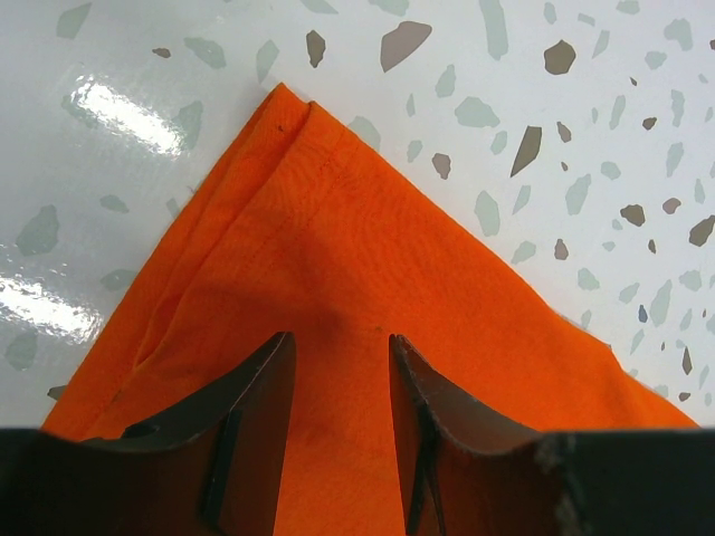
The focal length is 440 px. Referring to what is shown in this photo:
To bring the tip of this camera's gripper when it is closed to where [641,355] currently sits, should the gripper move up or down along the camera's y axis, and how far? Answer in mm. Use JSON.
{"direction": "down", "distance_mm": 23}

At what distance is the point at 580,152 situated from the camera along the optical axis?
8.25 inches

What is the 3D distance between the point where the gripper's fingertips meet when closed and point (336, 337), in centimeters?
2.6

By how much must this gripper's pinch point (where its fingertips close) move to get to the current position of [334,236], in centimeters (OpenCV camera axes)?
(-0.3, -3.8, 1.5)

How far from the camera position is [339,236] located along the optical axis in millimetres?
164

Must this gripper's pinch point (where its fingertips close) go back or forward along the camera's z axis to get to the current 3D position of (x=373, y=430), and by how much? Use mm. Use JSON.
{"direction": "forward", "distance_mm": 37}

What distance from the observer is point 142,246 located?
0.146 metres

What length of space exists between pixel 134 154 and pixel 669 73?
0.257 m

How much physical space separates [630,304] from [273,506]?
21.5 centimetres

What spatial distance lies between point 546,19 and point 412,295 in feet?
0.452

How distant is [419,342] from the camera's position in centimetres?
18.8

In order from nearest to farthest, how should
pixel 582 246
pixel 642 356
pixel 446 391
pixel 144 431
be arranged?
pixel 144 431, pixel 446 391, pixel 582 246, pixel 642 356

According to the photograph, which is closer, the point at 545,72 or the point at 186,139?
the point at 186,139

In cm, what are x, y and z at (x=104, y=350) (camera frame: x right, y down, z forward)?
(-8.7, 2.6, 14.3)

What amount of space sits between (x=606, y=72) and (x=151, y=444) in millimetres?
242

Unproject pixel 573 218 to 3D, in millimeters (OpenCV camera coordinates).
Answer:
(103, -26, 213)

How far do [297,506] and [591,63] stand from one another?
0.240m

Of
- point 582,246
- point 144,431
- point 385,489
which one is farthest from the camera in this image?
point 582,246

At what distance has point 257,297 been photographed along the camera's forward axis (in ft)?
0.516

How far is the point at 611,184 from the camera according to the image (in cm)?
22.0

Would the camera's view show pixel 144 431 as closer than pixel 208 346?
Yes

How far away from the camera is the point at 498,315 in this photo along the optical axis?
7.77 inches

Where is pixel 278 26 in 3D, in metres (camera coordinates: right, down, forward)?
(-0.031, -0.087, 0.153)

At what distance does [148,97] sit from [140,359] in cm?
8.6

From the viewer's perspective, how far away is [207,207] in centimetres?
14.9

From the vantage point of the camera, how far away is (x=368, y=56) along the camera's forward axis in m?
0.166

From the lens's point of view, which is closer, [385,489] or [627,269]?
[385,489]
